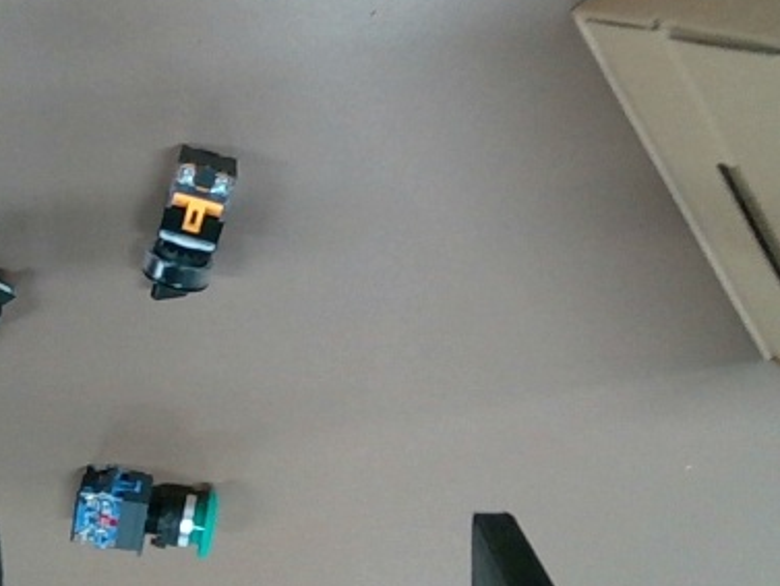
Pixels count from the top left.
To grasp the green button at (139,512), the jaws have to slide left.
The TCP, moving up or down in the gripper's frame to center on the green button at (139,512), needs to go 0.124 m down.
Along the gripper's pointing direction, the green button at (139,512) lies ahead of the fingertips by 0.267 m.
